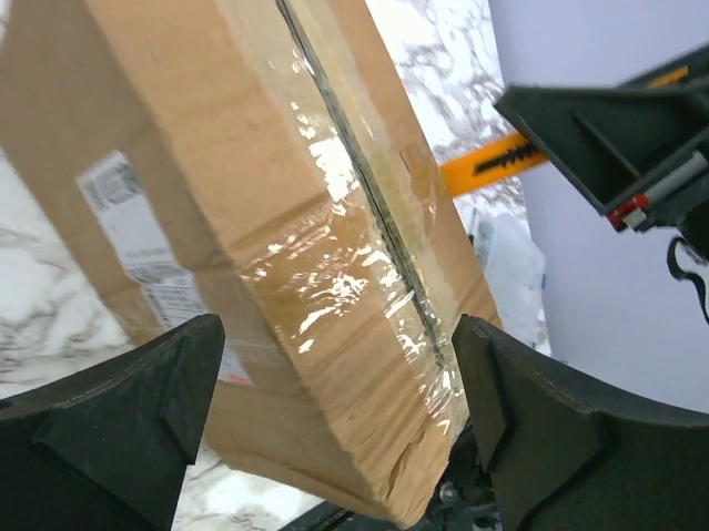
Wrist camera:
depth of the orange cutter at (494, 162)
I need it in mm. Answer in a sentence.
=> From the viewpoint of this photo, the orange cutter at (494, 162) is 251 mm away.
in the picture how much farther away the point at (444, 125) is than the point at (3, 205)
I need it in mm. Answer in a sentence.
=> Behind the point at (3, 205), at a greater camera distance, sits the point at (444, 125), by 350 mm.
Is the gap between the camera and the point at (275, 371) smaller than 230 mm? Answer yes or no.
=> yes
What is the depth value of the white label at (133, 232) (mm)? Answer in a sentence.
=> The picture puts the white label at (133, 232) at a depth of 207 mm.
Report the depth value at the point at (276, 75). I need it in mm. Answer in a sentence.
=> The distance between the lens and the point at (276, 75) is 175 mm.
I'm wondering how far the point at (444, 125) is from the white label at (133, 232). I need it in mm. Answer in a sentence.
=> The 3D distance between the white label at (133, 232) and the point at (444, 125) comes to 517 mm.
How far does the camera sit from the point at (111, 47) (mm)? Answer in a sentence.
=> Judging by eye, the point at (111, 47) is 141 mm from the camera.
depth from camera for the point at (525, 402)
I need it in mm. Answer in a sentence.
=> The point at (525, 402) lies at roughly 90 mm from the camera.
